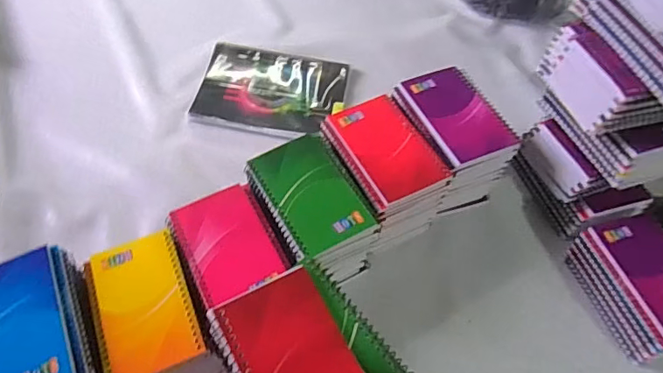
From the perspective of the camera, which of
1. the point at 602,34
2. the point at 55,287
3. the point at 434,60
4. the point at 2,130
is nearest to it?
the point at 55,287

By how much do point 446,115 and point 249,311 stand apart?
13.13 inches

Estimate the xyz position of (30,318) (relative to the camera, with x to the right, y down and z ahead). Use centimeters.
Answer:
(-26.2, 11.5, 40.0)

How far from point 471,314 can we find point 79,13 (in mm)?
754

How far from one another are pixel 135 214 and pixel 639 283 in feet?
1.864

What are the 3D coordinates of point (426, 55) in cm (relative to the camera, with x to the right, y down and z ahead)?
(14.7, -20.6, 77.4)

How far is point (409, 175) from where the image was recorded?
522 millimetres

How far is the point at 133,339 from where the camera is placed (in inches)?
16.60

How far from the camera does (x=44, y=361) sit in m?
0.387

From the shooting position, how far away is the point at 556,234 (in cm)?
62.5

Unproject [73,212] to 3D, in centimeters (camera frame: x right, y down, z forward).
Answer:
(-32.9, 3.3, 58.9)

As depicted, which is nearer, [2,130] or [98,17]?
[2,130]

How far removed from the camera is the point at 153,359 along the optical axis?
0.416 metres

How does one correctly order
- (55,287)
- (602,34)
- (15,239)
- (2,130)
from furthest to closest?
(2,130)
(15,239)
(602,34)
(55,287)

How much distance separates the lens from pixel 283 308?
366 mm

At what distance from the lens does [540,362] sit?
55.5cm

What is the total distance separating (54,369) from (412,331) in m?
0.368

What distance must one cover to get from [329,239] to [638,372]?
0.358 m

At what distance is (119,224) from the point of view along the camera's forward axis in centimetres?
59.3

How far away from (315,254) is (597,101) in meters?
0.299

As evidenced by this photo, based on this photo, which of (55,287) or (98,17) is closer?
(55,287)

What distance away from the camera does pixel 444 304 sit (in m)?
0.575

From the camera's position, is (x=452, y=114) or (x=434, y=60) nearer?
(x=452, y=114)
